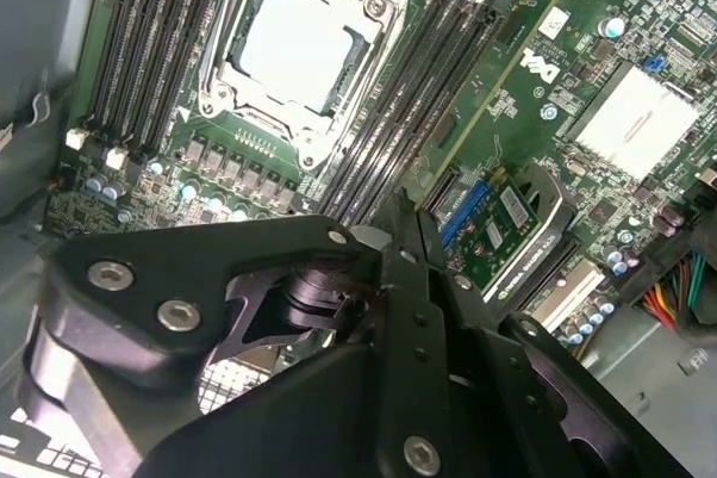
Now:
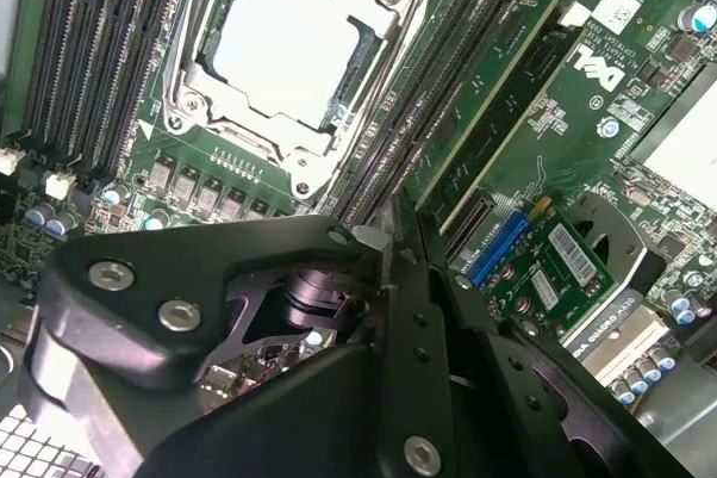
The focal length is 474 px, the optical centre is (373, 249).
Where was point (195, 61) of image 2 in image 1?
[225, 60]
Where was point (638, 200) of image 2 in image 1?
[577, 171]
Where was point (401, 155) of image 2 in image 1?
[386, 134]
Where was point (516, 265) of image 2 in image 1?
[477, 220]
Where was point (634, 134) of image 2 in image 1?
[569, 117]
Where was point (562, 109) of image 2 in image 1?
[512, 97]
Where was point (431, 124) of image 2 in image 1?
[410, 109]
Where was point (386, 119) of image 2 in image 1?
[374, 106]
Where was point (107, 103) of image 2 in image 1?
[154, 93]
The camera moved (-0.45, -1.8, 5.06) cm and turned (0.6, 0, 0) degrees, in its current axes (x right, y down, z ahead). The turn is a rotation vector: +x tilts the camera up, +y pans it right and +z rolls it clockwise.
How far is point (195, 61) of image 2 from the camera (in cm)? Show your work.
Same point in image 1: (225, 60)
Lens distortion: small
With the camera's turn undone = (225, 60) rotated by (-0.6, 0, 0) degrees = (226, 66)
Parallax in x = 226 − 195 = 31 px
Pixels from centre = 226 − 373 = -147 px
Depth = (focal length × move right − pixels from centre × move ahead) ÷ parallax = (474 × (-0.45) − (-147) × 5.06) ÷ 31 = (-213.3 − (-743.82)) ÷ 31 = 530.52 ÷ 31 = 17.1 cm
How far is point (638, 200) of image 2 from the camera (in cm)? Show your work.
Same point in image 1: (577, 171)
Lens distortion: small
With the camera's turn undone = (577, 171) rotated by (-0.6, 0, 0) degrees = (577, 176)
Parallax in x = 577 − 638 = -61 px
Pixels from centre = 577 − 373 = 204 px
Depth = (focal length × move right − pixels from centre × move ahead) ÷ parallax = (474 × (-0.45) − 204 × 5.06) ÷ (-61) = (-213.3 − 1032.24) ÷ (-61) = -1245.54 ÷ (-61) = 20.4 cm
